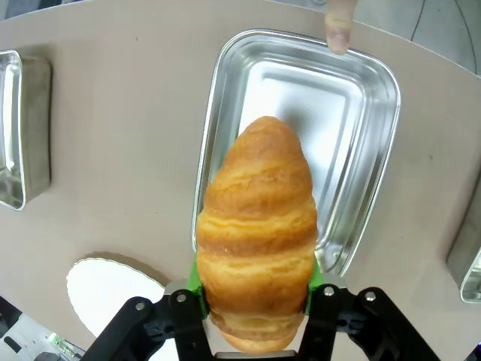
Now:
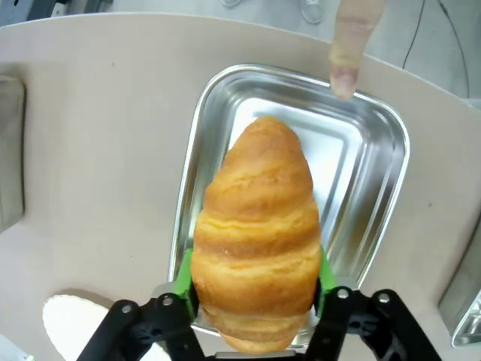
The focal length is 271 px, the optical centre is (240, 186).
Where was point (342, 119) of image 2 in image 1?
[342, 78]
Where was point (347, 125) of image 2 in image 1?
[347, 82]
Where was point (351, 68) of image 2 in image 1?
[343, 29]
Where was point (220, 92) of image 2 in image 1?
[234, 55]
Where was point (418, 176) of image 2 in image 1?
[416, 130]
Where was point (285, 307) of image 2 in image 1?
moved
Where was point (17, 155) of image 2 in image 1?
[45, 127]
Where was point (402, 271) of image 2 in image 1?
[407, 221]
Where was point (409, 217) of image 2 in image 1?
[411, 169]
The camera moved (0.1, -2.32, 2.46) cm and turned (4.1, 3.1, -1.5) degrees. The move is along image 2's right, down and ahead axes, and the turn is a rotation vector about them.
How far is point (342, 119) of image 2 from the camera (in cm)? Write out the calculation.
Same point in image 1: (342, 78)
Lens distortion: too large to triangulate
Depth ≈ 18.5 cm
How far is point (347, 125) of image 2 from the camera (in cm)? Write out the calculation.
Same point in image 1: (347, 82)
Lens distortion: too large to triangulate
Depth ≈ 18.6 cm
